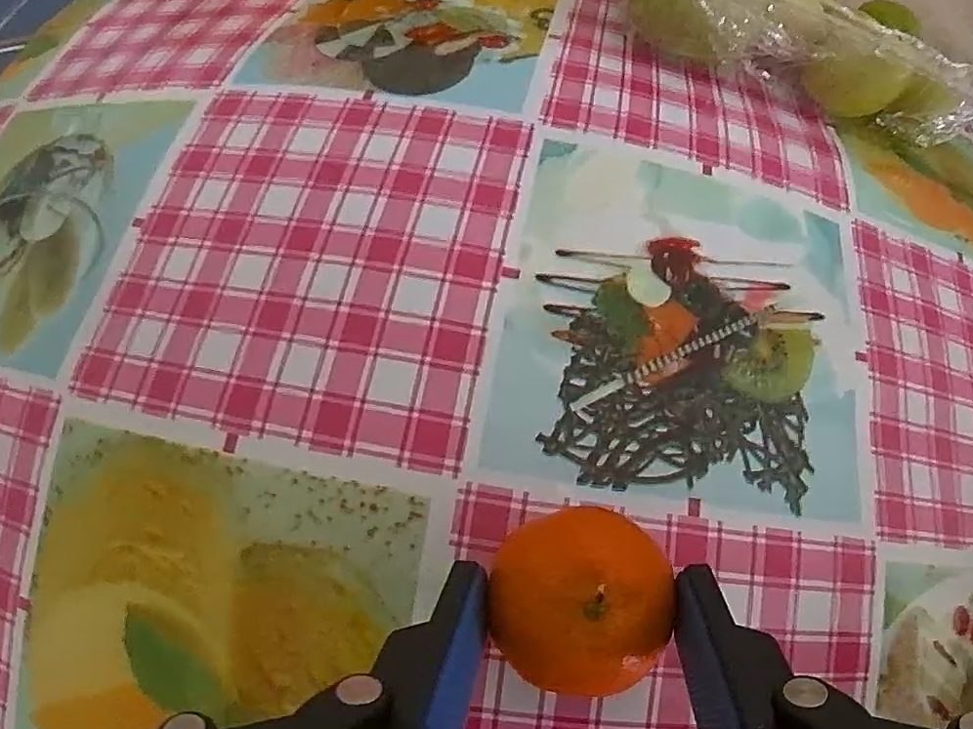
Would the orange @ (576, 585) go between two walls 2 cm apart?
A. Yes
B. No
B. No
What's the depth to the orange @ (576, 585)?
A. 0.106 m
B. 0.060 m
A. 0.106 m
